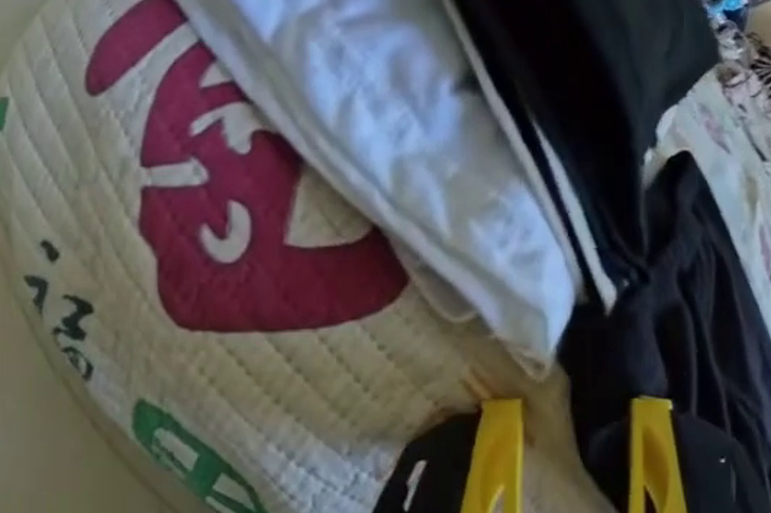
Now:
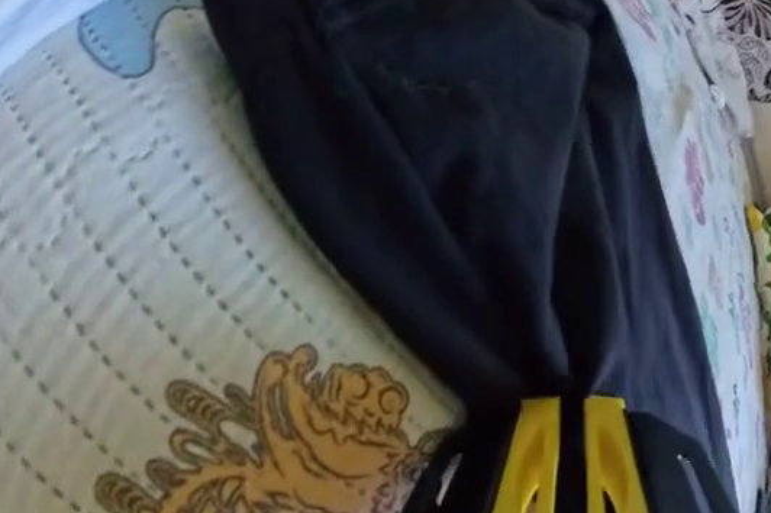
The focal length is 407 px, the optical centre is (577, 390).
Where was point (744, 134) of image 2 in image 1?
out of view
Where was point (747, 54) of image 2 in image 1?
out of view
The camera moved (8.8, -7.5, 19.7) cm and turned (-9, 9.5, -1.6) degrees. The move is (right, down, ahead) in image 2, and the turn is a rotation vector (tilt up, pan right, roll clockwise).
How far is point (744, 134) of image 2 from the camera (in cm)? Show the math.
Match in image 1: out of view, so can't triangulate
Estimated depth ≈ 108.8 cm
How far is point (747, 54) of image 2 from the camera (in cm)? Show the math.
Match in image 1: out of view, so can't triangulate
Estimated depth ≈ 99.2 cm
